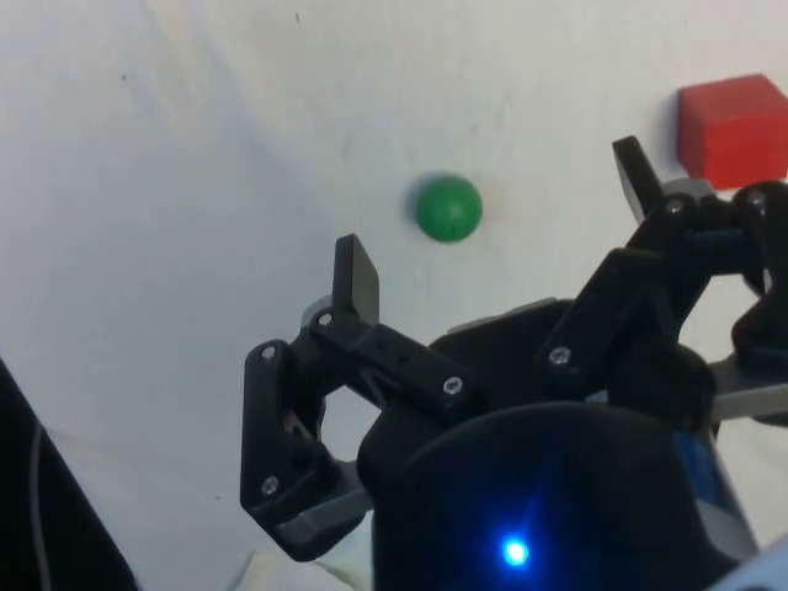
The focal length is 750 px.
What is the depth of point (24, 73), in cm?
45.1
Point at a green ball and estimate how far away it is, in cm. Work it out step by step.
Location: (447, 207)
Edges: (416, 209), (482, 209)
Apparent size = 482 - 416 = 66 px
Real size: about 4.1 cm
Depth = focal length * real size / apparent size = 750 * 4.1 / 66 = 46.6 cm
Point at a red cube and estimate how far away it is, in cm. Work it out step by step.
Location: (735, 123)
Edges: (732, 79), (732, 187)
Apparent size = 187 - 79 = 108 px
Real size: about 6.6 cm
Depth = focal length * real size / apparent size = 750 * 6.6 / 108 = 45.8 cm
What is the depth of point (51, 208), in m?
0.509
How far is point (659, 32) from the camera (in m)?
0.439
